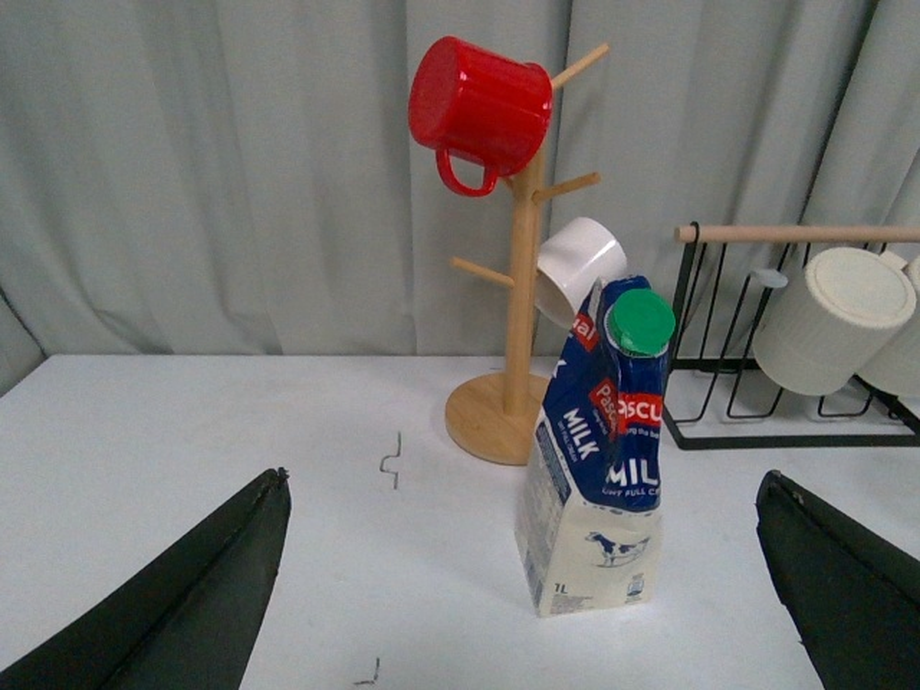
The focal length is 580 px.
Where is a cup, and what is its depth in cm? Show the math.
Pixel: (480, 107)
Endpoints: (452, 189), (497, 54)
Apparent size = √((497 - 452)² + (189 - 54)²) = 142 px
Actual size ≈ 8.1 cm
Depth = focal length × actual size / apparent size = 580 × 8.1 / 142 = 33.1 cm
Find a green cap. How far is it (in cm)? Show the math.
Pixel: (640, 319)
Endpoints: (618, 299), (664, 345)
Apparent size = √((664 - 618)² + (345 - 299)²) = 65 px
Actual size ≈ 3.0 cm
Depth = focal length × actual size / apparent size = 580 × 3.0 / 65 = 26.8 cm
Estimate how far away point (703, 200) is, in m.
0.518
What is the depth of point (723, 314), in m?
0.562
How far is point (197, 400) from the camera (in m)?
0.548
